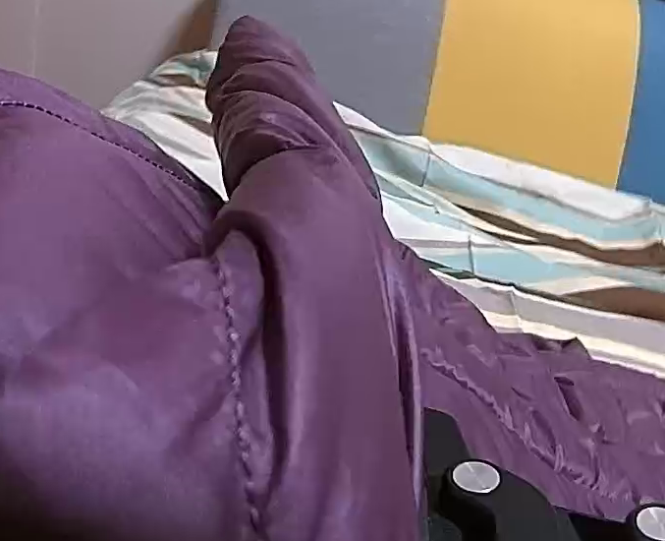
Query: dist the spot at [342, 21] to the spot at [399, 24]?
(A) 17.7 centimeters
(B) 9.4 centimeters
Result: (B)
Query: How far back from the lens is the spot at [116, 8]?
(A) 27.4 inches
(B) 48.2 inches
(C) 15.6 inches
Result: (B)
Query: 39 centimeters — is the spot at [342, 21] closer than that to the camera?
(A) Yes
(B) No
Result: (B)
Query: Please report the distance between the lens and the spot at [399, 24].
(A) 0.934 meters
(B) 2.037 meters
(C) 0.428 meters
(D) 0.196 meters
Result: (A)
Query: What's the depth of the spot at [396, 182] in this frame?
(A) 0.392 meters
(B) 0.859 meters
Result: (B)
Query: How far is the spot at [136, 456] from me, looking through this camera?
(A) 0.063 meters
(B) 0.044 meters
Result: (A)
